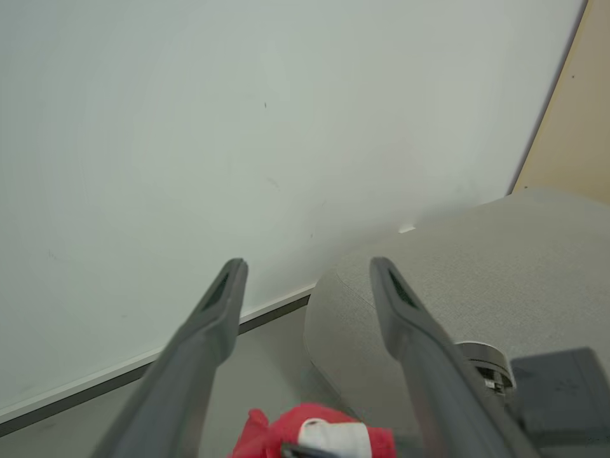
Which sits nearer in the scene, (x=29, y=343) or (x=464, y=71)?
(x=29, y=343)

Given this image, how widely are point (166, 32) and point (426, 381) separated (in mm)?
588

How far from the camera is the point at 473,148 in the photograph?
3.876 ft

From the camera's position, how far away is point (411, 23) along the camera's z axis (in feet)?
2.489

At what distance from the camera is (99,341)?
0.605 metres

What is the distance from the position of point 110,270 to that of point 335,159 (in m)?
0.560

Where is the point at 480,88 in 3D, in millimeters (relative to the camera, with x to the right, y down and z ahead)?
(585, -469, 1039)

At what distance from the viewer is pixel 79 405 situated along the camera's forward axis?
0.647 m

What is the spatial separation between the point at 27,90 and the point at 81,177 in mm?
134

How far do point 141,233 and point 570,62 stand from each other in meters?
1.528

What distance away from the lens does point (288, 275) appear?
0.866 m

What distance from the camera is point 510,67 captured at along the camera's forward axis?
3.594ft

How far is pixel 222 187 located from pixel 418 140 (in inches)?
25.14

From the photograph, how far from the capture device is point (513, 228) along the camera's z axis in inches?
29.83

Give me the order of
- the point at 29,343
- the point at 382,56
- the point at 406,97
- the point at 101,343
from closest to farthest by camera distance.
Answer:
the point at 29,343
the point at 101,343
the point at 382,56
the point at 406,97

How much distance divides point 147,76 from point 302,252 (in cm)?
53.8

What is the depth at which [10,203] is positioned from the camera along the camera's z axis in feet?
1.446

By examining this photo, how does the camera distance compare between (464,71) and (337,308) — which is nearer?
(337,308)

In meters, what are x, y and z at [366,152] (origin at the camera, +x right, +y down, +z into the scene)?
(0.166, -0.207, 0.848)

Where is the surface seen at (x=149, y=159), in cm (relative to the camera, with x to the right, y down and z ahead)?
(-27.0, -12.1, 53.6)

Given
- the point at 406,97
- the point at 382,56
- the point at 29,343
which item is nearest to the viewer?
the point at 29,343

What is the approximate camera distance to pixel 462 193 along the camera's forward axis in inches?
50.38
